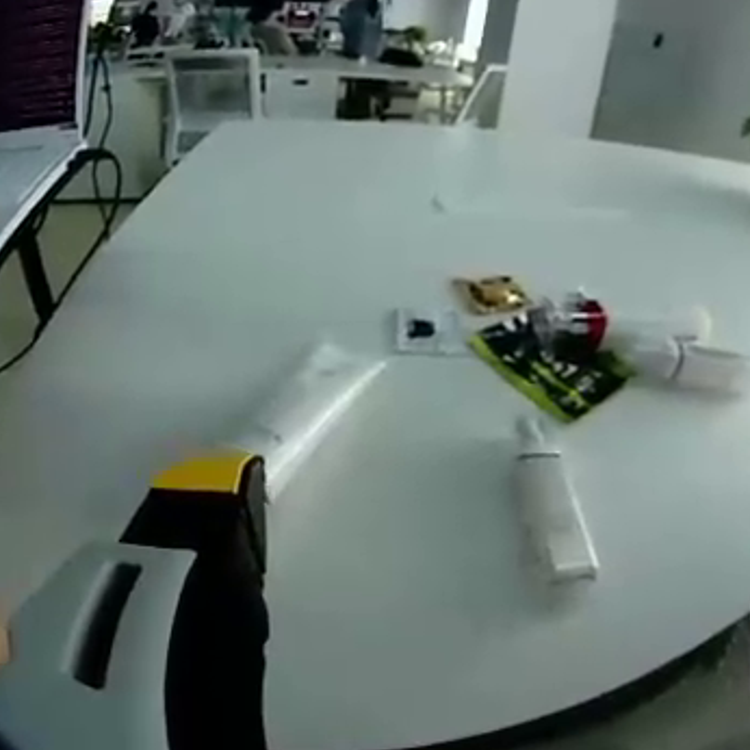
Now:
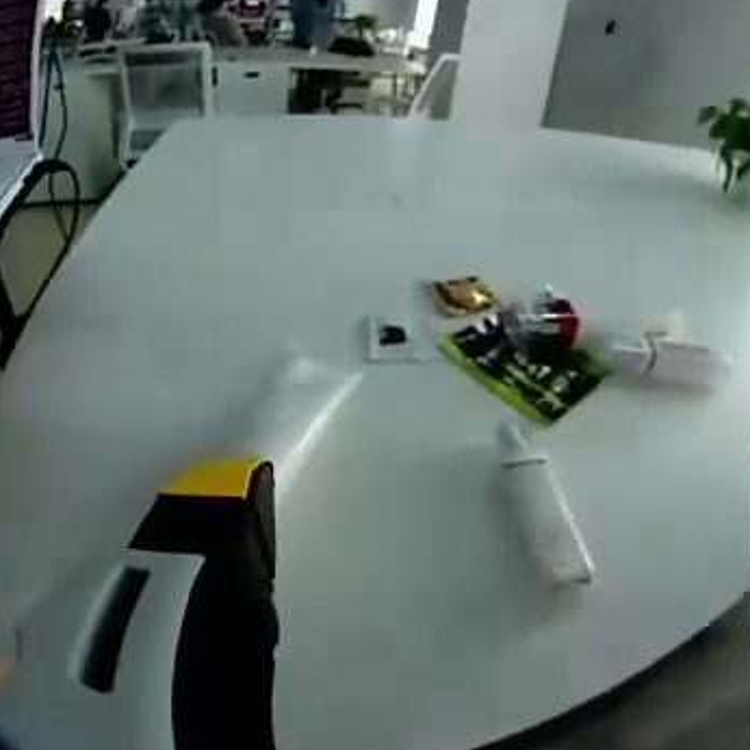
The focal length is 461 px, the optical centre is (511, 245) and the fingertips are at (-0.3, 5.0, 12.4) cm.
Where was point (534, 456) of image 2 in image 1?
[548, 450]
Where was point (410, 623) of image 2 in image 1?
[406, 613]
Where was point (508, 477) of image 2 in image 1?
[520, 470]
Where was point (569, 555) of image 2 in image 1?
[573, 551]
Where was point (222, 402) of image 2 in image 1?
[245, 384]
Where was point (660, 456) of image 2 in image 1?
[681, 458]
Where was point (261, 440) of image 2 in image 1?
[278, 423]
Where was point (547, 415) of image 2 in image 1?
[569, 413]
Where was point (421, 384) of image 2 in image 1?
[446, 377]
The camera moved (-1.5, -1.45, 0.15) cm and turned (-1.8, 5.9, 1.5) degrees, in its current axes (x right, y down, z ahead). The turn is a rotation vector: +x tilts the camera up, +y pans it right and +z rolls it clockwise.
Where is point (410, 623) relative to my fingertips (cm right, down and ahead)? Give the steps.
In image 1: (406, 613)
Lens distortion: too large to triangulate
Depth by eye ≈ 16.9 cm
Right of the camera ≈ -5.0 cm
Down from the camera ≈ 19.0 cm
Offset = (right, down, depth) − fingertips = (-5.0, 19.0, 16.9) − (-0.3, 5.0, 12.4) = (-4.7, 14.0, 4.5) cm
Between the fingers? no
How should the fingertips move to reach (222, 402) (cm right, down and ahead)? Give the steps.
In image 1: (245, 384)
Lens distortion: too large to triangulate
Depth by eye ≈ 26.7 cm
Right of the camera ≈ -20.6 cm
Down from the camera ≈ 11.2 cm
Offset = (right, down, depth) − fingertips = (-20.6, 11.2, 26.7) − (-0.3, 5.0, 12.4) = (-20.3, 6.2, 14.3) cm
Between the fingers? no
